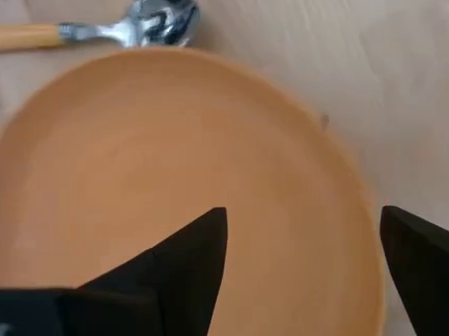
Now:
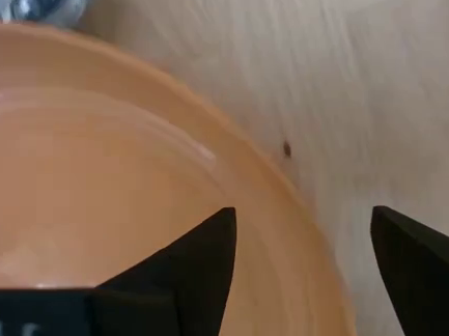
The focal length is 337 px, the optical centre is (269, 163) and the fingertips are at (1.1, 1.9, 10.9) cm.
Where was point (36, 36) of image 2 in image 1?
[169, 53]
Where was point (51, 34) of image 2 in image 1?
[178, 51]
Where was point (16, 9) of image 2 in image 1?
[155, 38]
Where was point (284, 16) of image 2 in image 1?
[317, 32]
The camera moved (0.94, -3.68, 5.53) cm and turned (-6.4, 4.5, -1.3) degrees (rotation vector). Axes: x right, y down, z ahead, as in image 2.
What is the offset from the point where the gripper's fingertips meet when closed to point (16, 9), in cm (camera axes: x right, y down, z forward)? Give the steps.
In image 1: (155, 38)
Lens distortion: small
Without the rotation = (155, 38) rotated by (6.4, -4.5, 1.3) degrees = (121, -15)
Shift in x = 121 - 16 = 105 px
Pixels from centre = 121 - 269 = -148 px
Depth = (focal length * move right - pixels from centre * move ahead) / shift = (337 * 0.94 - (-148) * 5.53) / 105 = (316.78 - (-818.44)) / 105 = 1135.22 / 105 = 10.8 cm
Right of the camera = (x - centre x) * depth / focal length = (16 - 269) * 10.8 / 337 = -8.1 cm
Down from the camera = (y - centre y) * depth / focal length = (9 - 163) * 10.8 / 337 = -4.9 cm
Offset = (right, down, depth) - fingertips = (-8.1, -4.9, 10.8) - (1.1, 1.9, 10.9) = (-9.2, -6.8, -0.1) cm
Between the fingers? no
